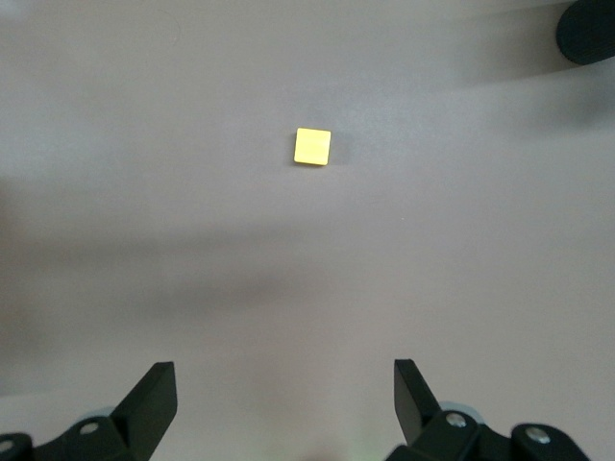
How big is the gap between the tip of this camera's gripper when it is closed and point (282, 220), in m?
0.455

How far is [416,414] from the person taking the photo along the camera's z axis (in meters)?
0.116

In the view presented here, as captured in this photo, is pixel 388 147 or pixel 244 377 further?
pixel 244 377

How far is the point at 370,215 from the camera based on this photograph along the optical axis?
608 mm

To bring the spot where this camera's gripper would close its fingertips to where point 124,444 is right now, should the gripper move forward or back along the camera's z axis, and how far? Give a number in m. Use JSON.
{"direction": "back", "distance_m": 0.062}

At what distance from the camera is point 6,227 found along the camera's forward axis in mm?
615

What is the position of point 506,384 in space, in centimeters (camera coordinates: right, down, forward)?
(35.1, 27.2, 65.7)

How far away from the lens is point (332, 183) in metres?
0.600

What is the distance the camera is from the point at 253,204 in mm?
606

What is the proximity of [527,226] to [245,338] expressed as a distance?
51.0cm

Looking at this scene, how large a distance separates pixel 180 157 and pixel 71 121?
0.590 ft

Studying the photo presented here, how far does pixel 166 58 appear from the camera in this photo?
56.9cm

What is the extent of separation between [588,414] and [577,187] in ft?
1.355

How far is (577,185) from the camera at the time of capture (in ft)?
1.958

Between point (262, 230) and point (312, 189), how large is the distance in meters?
0.106

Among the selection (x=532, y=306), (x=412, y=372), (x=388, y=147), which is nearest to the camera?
(x=412, y=372)

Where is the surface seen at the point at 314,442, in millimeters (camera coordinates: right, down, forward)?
(9, 387, 679)

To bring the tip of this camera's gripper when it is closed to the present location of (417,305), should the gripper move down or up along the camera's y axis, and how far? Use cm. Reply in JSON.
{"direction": "down", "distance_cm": 6.6}

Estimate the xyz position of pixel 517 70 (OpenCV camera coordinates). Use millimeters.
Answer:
(320, -249, 568)

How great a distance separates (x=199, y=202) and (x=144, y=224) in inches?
3.94

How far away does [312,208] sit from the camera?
0.607m

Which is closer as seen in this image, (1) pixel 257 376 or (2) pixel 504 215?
(2) pixel 504 215

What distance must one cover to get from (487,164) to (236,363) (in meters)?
0.539

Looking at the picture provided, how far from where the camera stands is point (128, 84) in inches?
22.66

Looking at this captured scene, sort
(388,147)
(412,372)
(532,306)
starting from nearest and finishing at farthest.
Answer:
(412,372), (388,147), (532,306)

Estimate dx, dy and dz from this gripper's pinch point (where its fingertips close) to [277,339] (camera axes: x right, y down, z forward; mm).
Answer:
(-46, 127, 481)

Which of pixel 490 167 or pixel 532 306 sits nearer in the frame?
pixel 490 167
